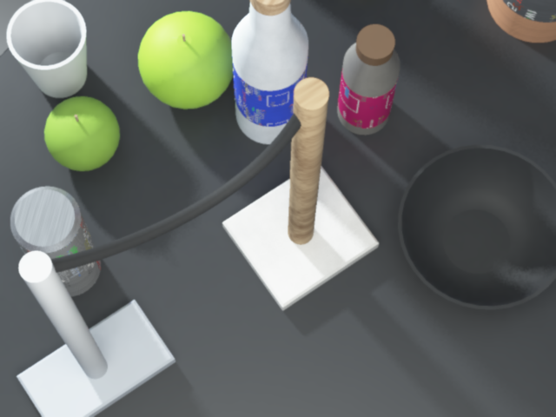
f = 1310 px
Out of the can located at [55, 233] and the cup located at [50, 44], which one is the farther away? the cup
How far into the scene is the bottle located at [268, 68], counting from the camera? ~1.01 m
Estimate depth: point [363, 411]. ~1.07 m
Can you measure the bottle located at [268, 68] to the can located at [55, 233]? ~0.20 m
